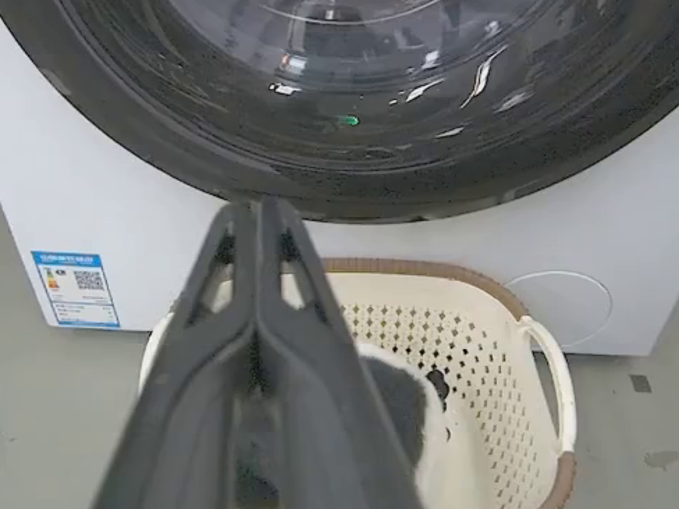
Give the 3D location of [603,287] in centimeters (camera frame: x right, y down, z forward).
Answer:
(22.8, 2.7, 62.2)

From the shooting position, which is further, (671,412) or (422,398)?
(671,412)

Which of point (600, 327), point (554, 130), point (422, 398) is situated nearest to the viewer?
point (554, 130)

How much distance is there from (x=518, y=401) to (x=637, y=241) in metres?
0.166

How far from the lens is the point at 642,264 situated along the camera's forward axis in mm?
602

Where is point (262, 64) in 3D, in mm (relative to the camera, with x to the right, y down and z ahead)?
(-57, -139, 487)

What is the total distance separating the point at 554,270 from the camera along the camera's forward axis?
61.0 cm

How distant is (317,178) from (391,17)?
12.9cm

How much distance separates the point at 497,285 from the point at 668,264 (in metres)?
0.147

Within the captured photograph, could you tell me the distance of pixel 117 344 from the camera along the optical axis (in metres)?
0.721

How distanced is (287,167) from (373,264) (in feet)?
0.497

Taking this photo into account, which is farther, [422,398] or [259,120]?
[422,398]

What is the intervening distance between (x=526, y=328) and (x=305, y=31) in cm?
28.9

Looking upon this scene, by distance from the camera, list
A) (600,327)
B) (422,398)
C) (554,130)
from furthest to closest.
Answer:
1. (600,327)
2. (422,398)
3. (554,130)

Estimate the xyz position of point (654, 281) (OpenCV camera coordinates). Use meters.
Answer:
(0.270, 0.022, 0.617)

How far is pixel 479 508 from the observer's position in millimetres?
587

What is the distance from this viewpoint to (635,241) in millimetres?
584

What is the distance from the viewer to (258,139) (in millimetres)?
475

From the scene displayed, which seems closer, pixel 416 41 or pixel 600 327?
pixel 416 41

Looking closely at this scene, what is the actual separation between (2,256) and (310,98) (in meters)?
0.530

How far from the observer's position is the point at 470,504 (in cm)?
58.8

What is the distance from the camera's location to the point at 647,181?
53.9 centimetres

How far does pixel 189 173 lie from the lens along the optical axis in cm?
49.8
